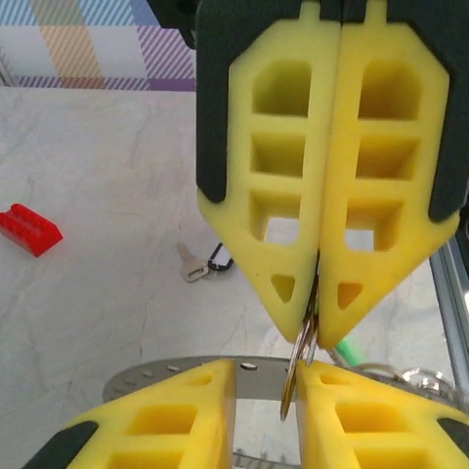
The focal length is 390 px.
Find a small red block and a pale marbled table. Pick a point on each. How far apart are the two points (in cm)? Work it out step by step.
Small red block: pixel (29, 230), depth ≈ 36.9 cm
Pale marbled table: pixel (102, 148), depth ≈ 50.7 cm
Difference across the image ≈ 11.2 cm
Depth difference = 50.7 - 36.9 = 13.8 cm
Distance = sqrt(difference across the image^2 + depth difference^2) = sqrt(11.2^2 + 13.8^2) = 17.8 cm
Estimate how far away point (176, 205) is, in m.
0.420
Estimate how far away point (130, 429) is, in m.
0.063
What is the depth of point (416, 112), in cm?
6.8
